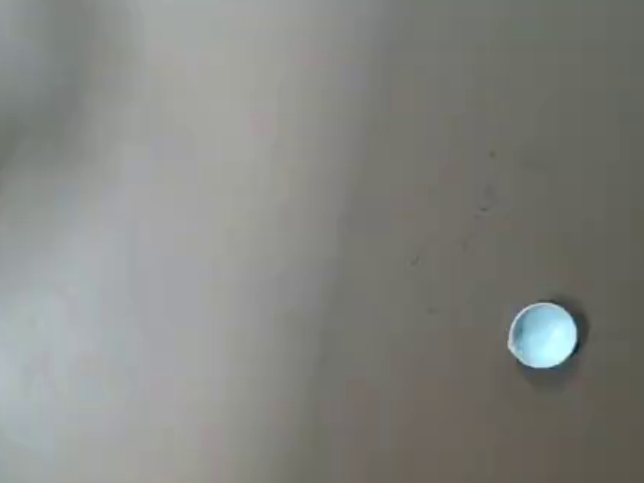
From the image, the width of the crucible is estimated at 66 millimeters.
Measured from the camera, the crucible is 594 millimeters away.
